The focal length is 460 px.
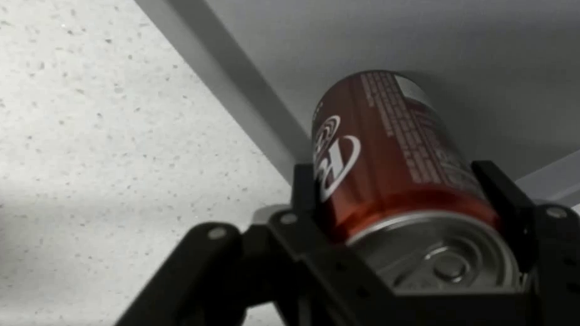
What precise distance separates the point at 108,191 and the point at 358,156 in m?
0.169

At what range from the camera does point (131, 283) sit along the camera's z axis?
0.975ft

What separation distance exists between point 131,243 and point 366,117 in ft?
0.592

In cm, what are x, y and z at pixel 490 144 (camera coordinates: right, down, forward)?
(10.4, -1.0, 23.5)

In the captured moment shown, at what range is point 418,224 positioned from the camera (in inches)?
4.68

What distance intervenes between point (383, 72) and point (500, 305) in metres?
0.124

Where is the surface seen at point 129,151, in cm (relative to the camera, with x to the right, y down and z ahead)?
(-8.4, -0.6, 24.4)

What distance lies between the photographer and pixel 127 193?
0.850 feet

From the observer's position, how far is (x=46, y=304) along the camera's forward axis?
0.312 meters

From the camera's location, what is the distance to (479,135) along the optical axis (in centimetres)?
23.3

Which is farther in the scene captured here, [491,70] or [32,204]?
[32,204]

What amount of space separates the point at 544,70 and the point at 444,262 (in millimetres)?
141

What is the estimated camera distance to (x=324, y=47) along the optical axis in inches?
8.40

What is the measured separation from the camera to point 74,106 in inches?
9.16

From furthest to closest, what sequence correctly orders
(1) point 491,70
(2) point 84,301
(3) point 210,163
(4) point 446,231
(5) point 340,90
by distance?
1. (2) point 84,301
2. (3) point 210,163
3. (1) point 491,70
4. (5) point 340,90
5. (4) point 446,231

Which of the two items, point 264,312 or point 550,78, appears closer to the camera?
point 550,78

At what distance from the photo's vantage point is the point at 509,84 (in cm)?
21.9
